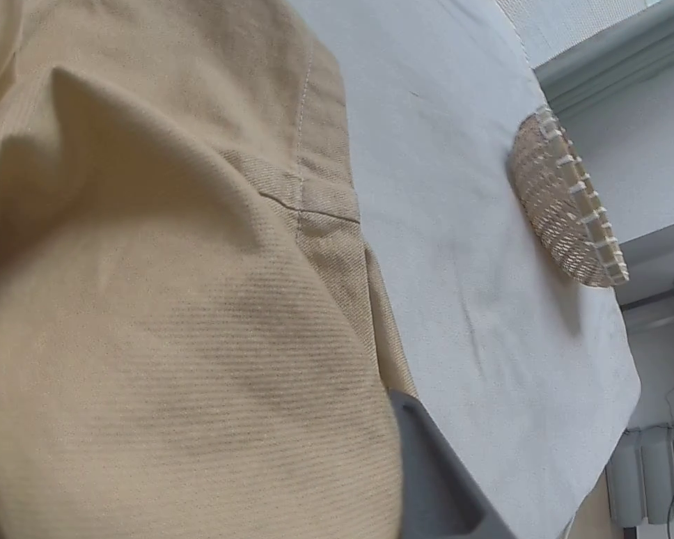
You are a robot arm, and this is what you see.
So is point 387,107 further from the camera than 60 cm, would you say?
nope
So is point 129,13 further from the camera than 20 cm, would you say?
nope
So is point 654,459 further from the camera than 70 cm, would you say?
yep
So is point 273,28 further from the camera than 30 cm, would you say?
nope
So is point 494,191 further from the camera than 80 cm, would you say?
nope
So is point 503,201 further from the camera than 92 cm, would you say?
nope
